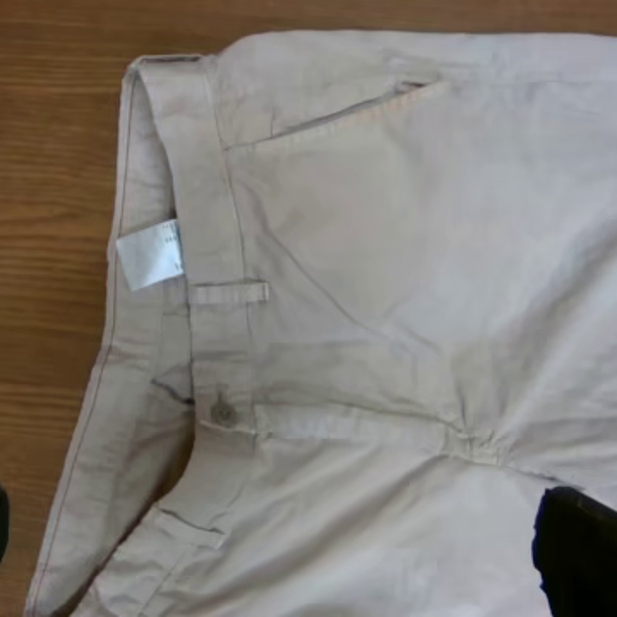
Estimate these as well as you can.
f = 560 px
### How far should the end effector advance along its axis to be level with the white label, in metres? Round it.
0.29 m in the pointing direction.

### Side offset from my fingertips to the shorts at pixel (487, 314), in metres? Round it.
0.15 m to the right to line up with the shorts.

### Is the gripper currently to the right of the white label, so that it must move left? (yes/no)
yes

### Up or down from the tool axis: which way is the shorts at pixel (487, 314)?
To aim directly at the shorts at pixel (487, 314), the end effector must shift, in its own frame, down.

